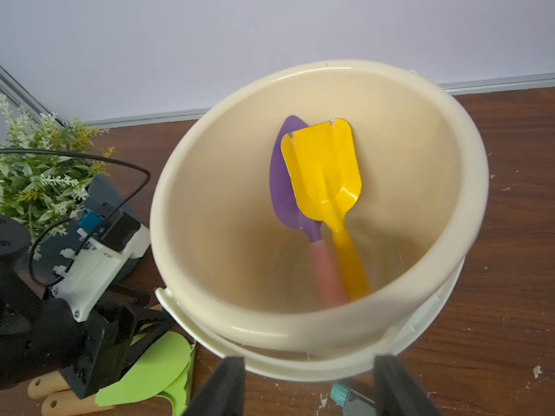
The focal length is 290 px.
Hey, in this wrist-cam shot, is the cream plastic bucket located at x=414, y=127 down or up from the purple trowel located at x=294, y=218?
Up
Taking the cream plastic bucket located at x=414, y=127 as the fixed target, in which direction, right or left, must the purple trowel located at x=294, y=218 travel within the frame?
Right
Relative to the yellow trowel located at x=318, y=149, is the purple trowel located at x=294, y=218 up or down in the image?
Down
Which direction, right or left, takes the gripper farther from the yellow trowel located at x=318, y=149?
Left
